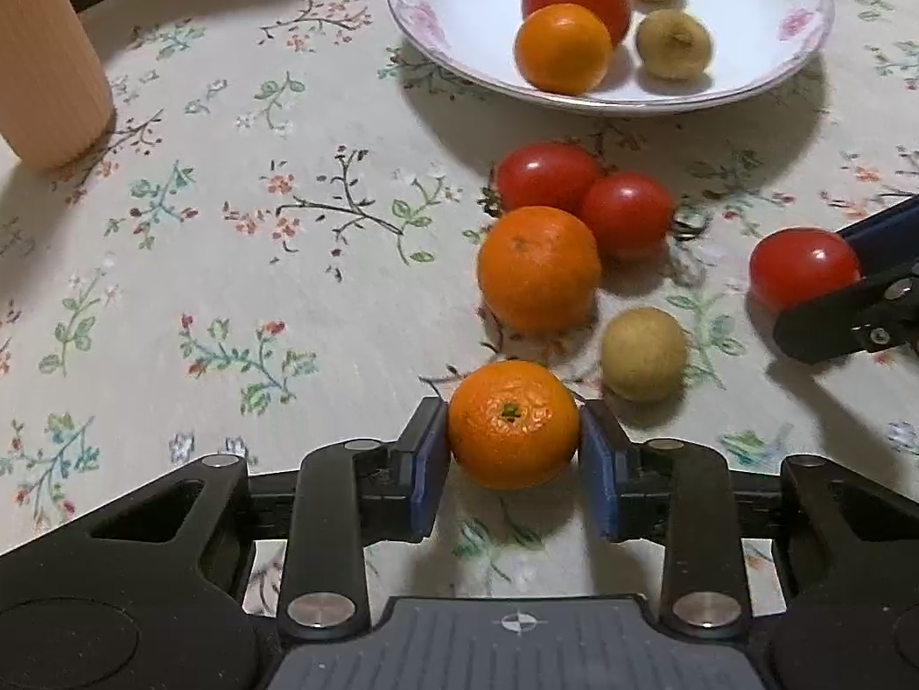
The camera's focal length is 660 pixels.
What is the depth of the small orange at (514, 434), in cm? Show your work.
Physical span ≈ 3.1 cm
Endpoints: (510, 360), (518, 490)
Span in pixels = √((518 − 510)² + (490 − 360)²) = 130 px
Distance from the camera = focal length × physical span ÷ span in pixels = 660 × 3.1 ÷ 130 = 15.7 cm
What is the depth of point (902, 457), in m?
0.169
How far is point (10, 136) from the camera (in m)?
0.218
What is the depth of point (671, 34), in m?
0.225
